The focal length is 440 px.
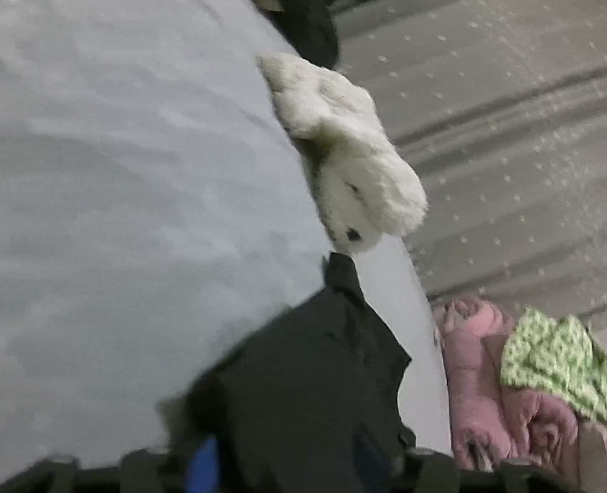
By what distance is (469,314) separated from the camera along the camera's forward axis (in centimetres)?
197.1

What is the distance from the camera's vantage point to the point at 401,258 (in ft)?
3.55

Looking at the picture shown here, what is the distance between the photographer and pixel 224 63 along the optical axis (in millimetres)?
353

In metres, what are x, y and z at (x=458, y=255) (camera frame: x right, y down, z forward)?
(0.805, 0.026, 2.237)

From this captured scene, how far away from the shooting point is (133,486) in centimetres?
7.2

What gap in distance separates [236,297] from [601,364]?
3.841 feet

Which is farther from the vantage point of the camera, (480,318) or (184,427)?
(480,318)

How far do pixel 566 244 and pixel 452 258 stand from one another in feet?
2.12

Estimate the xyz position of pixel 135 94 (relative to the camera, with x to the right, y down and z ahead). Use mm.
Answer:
(-77, -75, 193)

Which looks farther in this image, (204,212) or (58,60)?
(204,212)

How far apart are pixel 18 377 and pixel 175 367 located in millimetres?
65

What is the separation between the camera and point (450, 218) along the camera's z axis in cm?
222.7

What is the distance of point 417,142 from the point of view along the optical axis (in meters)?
2.18

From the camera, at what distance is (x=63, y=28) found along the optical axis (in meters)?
0.15

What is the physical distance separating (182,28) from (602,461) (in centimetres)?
106.3

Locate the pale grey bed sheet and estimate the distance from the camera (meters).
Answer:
(24, 176), 0.112 meters

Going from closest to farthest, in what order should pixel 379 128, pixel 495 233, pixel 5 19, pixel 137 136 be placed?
pixel 5 19 < pixel 137 136 < pixel 379 128 < pixel 495 233

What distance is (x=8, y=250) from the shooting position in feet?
0.32
